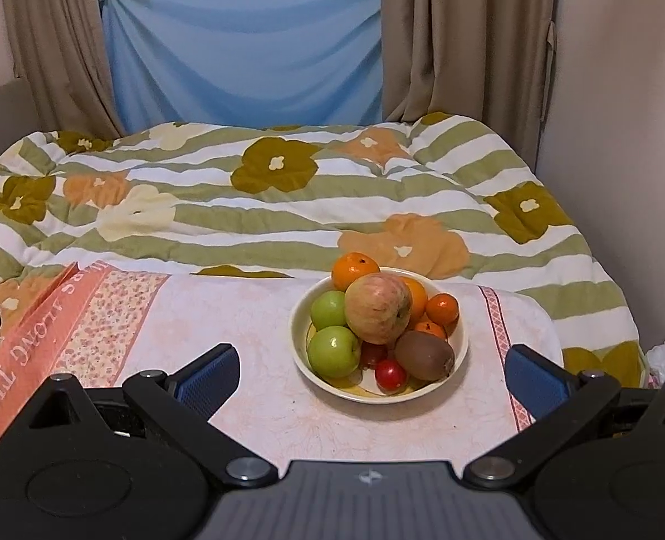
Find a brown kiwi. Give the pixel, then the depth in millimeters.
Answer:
(425,356), 391 millimeters

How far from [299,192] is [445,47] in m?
0.691

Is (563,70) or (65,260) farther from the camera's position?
(563,70)

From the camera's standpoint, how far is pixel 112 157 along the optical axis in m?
1.317

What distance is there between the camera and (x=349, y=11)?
134.8 centimetres

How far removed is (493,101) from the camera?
1369 millimetres

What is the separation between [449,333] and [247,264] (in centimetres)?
53.3

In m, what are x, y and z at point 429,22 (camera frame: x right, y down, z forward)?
(0.291, -0.780, 1.119)

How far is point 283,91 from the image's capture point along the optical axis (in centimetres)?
154.9

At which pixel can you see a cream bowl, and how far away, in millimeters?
[301,353], 445 millimeters

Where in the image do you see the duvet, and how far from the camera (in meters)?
(273,208), 1.018 meters

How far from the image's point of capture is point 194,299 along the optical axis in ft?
1.777

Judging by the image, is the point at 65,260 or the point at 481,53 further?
the point at 481,53

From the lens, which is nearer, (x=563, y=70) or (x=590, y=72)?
(x=590, y=72)

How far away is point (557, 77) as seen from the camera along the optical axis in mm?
1211

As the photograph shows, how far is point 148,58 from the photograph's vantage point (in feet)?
4.721

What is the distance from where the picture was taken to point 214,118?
5.289ft

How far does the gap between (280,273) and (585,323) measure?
613 mm

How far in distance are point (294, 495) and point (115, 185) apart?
1.278m

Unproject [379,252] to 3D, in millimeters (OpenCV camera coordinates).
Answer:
(99, -38, 888)

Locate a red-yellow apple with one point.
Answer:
[378,308]
